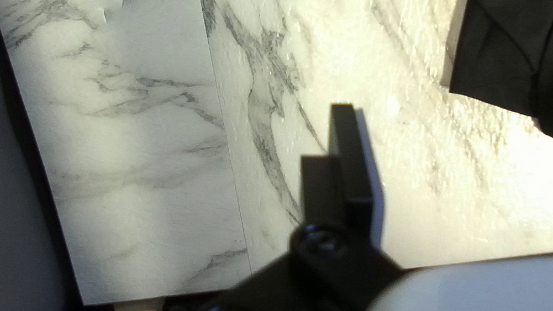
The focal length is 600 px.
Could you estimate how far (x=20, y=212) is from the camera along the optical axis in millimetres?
490

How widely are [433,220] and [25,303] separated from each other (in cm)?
34.6

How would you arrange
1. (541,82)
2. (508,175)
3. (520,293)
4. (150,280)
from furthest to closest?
1. (150,280)
2. (508,175)
3. (541,82)
4. (520,293)

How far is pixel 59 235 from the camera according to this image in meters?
0.527

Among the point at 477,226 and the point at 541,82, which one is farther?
the point at 477,226

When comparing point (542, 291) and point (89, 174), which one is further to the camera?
point (89, 174)

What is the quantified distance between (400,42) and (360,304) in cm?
38.9

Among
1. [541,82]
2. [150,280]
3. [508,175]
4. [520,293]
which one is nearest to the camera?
[520,293]

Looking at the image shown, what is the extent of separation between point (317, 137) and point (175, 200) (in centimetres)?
13.3

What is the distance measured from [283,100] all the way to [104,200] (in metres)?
0.177

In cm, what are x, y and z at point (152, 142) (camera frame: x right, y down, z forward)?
(-10.2, -1.1, 49.0)

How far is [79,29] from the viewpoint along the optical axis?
0.453m

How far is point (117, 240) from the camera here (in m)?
0.527

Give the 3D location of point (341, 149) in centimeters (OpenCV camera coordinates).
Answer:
(1.3, -0.1, 12.2)

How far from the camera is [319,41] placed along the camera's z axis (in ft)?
1.490

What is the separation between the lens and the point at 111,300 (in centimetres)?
55.2

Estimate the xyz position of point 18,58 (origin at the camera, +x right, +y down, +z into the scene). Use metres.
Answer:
(-0.200, -0.076, 0.462)

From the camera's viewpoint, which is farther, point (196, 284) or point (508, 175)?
point (196, 284)

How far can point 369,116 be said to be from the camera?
0.478 meters

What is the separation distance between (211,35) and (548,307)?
1.331 feet

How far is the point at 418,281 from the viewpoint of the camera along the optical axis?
77 mm

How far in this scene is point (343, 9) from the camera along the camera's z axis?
1.457 ft

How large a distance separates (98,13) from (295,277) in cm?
39.3
